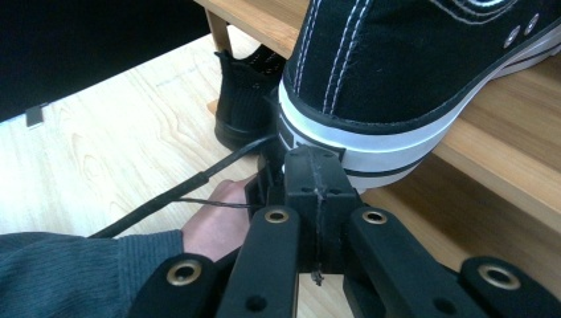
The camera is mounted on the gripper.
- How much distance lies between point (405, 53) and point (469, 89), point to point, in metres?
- That's roughly 0.041m.
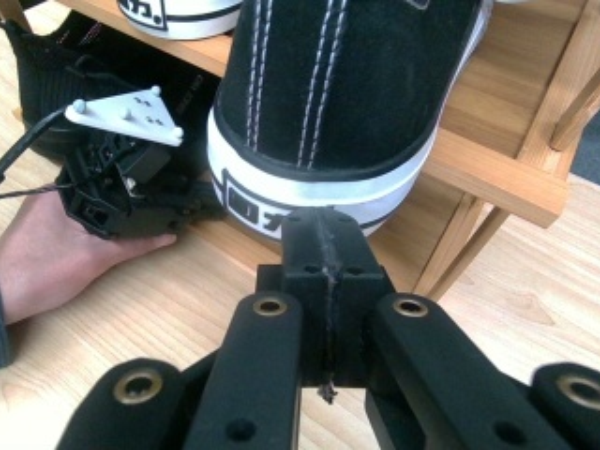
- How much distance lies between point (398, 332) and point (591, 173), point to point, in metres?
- That's roughly 1.556m.
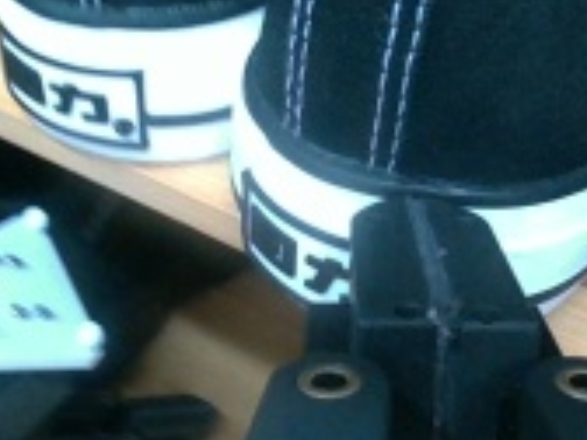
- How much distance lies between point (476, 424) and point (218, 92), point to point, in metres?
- That's roughly 0.090m.
